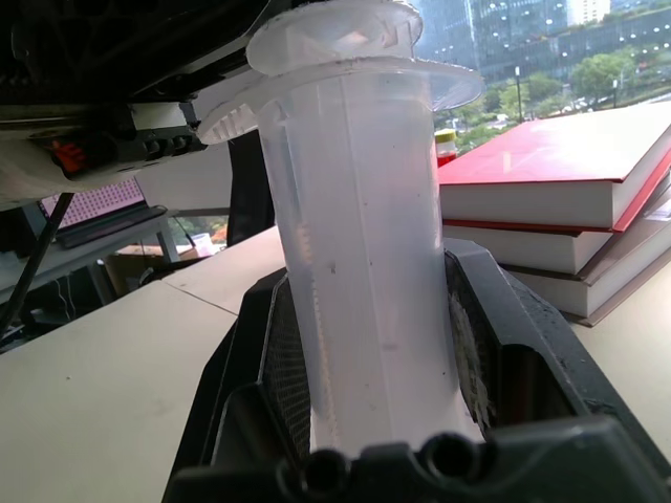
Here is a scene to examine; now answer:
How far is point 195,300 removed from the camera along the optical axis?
480 mm

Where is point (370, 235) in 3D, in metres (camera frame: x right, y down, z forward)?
(0.007, -0.003, 0.076)

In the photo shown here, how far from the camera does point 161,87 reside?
0.101 metres

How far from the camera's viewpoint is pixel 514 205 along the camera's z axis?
0.282 metres

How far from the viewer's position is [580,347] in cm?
6.1

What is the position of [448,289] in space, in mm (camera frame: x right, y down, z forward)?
(24, 8, 85)

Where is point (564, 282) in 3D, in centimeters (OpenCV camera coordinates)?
(16.5, 2.2, 29.1)

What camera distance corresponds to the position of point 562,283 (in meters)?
0.293

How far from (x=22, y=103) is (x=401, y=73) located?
8.2cm

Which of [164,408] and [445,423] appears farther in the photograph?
[164,408]

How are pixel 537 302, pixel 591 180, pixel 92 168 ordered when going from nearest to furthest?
pixel 537 302 < pixel 92 168 < pixel 591 180

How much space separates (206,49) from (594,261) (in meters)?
0.303

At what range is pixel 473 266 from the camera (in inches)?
3.09

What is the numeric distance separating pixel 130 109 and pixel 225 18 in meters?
0.041

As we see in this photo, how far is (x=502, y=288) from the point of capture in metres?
0.071

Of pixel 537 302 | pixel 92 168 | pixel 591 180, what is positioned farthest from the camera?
pixel 591 180

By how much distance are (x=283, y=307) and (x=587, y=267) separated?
0.279m

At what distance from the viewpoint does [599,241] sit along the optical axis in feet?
0.972

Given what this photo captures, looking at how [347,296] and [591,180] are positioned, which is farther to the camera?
[591,180]

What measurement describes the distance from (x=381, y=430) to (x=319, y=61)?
73mm

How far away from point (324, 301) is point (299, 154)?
0.028 metres

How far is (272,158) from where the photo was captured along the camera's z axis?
80 mm
